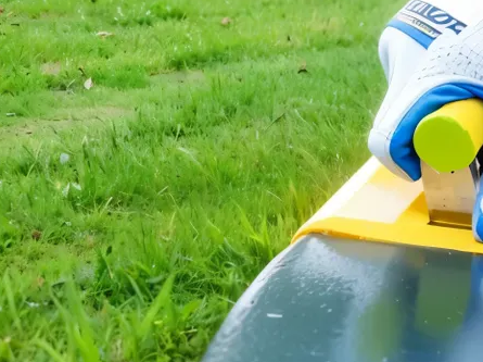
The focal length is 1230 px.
The metal bracket measures 30 millimetres across.
